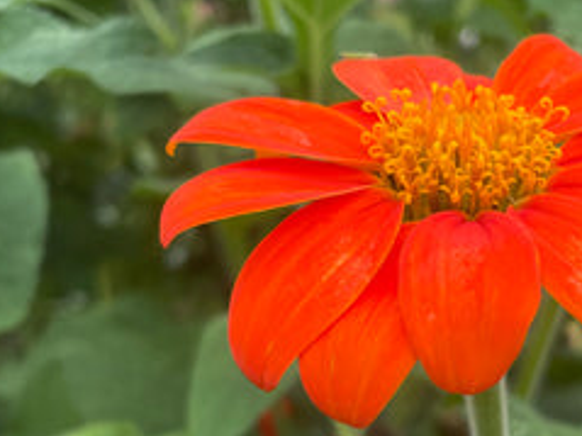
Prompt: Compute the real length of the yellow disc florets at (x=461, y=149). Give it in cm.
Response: 2.6 cm.

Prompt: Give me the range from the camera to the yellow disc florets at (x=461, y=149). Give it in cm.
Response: The depth is 22.6 cm.

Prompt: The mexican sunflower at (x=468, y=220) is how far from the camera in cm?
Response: 21.3 cm from the camera.

